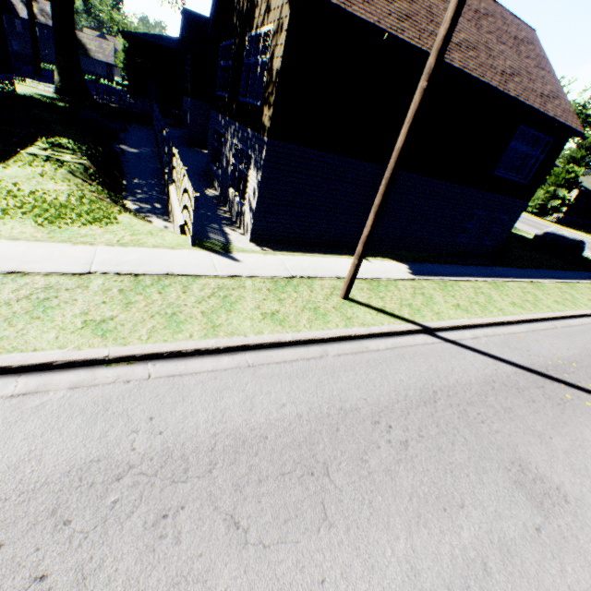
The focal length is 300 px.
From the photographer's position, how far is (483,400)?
5.06 meters

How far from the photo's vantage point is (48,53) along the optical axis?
2571 inches

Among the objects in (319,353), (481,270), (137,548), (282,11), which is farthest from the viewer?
(481,270)

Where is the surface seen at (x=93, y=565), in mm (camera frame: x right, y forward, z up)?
(-1552, 2273, -2078)

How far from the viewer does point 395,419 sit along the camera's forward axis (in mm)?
4227

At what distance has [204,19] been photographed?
76.6ft

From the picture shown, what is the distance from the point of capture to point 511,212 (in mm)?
15961

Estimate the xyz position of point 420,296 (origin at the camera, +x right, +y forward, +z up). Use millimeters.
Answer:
(3313, 7824, -37)

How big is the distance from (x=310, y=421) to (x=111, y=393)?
2459 millimetres

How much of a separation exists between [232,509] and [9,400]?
2.65 meters

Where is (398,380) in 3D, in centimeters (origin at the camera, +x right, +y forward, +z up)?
(173, 495, -143)

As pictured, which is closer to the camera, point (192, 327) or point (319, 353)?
point (192, 327)

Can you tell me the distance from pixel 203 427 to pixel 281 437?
0.92m

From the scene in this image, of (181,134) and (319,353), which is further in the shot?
(181,134)

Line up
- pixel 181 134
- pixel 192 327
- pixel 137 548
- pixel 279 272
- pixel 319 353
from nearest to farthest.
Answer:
pixel 137 548, pixel 192 327, pixel 319 353, pixel 279 272, pixel 181 134

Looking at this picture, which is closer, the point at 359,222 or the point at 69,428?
the point at 69,428

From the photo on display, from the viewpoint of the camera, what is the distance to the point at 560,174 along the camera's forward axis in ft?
117

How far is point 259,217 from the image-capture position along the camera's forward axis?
10.5 metres

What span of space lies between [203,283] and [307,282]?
236 centimetres

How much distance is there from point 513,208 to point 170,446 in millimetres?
19244

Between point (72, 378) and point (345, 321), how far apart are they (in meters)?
4.39

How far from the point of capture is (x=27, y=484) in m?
2.60

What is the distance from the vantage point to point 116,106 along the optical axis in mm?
28531
